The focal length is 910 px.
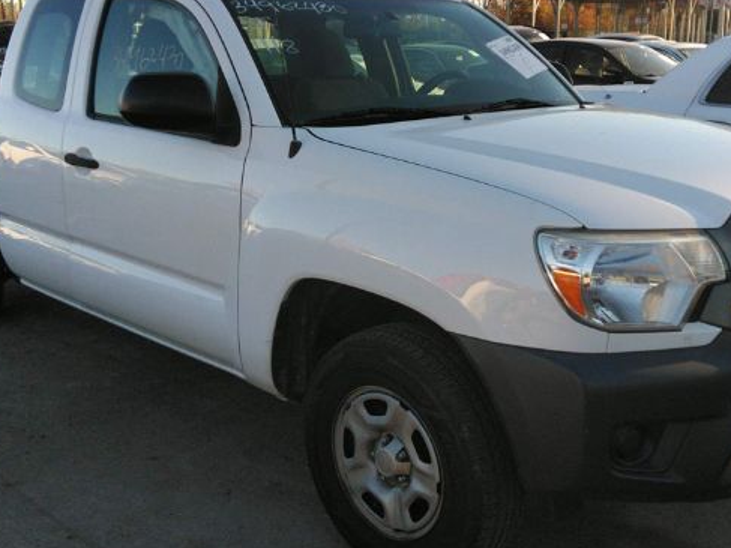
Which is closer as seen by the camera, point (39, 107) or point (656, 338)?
point (656, 338)

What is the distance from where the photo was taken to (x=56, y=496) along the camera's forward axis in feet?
11.3

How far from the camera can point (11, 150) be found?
4430mm

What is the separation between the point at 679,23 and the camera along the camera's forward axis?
47490 mm

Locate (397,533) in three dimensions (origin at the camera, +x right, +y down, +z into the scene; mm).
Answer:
(98, 779, 2761)

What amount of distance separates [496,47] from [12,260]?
258cm

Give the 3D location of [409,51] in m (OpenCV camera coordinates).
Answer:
(0.18, -0.90, 3.66)

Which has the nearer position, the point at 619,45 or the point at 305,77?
the point at 305,77

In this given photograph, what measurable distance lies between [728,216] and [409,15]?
6.29 ft

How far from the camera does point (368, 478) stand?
111 inches

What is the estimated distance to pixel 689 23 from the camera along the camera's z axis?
1678 inches

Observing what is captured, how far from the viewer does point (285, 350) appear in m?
3.10

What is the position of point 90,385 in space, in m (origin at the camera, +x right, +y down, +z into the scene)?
(-1.30, 0.53, 4.49)

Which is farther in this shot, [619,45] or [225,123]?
[619,45]

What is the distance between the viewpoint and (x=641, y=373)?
221 centimetres

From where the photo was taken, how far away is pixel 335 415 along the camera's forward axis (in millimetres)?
2825

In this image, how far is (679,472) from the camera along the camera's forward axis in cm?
227

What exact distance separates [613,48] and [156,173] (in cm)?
999

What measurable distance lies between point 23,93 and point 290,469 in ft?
7.34

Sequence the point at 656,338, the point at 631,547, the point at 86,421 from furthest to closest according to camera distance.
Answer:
the point at 86,421 > the point at 631,547 > the point at 656,338

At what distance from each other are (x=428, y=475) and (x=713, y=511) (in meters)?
1.20

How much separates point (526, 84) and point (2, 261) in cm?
316

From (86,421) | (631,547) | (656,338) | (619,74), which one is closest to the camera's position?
(656,338)
